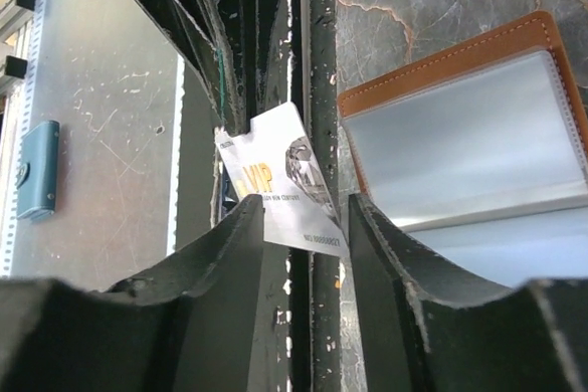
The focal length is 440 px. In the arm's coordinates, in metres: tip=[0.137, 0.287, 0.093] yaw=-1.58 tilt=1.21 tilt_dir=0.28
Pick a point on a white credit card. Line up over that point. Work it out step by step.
White credit card: pixel (268, 156)
Where the gripper would land: (306, 202)
Error right in the image ≈ -0.015 m
Error up in the image ≈ 0.018 m
Image right, in the arm's axes = (cos(yaw), sin(yaw)) = (cos(-1.58), sin(-1.58)) = (-0.009, -1.000)
Image up, in the arm's axes = (-sin(yaw), cos(yaw)) = (1.000, -0.009)
Move = error right × image right + error up × image up = -0.015 × (-0.009, -1.000) + 0.018 × (1.000, -0.009) = (0.018, 0.015) m
New position = tip + move = (0.137, 0.287) + (0.018, 0.015) = (0.155, 0.302) m
Length of the move = √(0.018² + 0.015²) = 0.023 m
Lined up to begin with (within 0.02 m)? 0.023 ≥ 0.02, so no
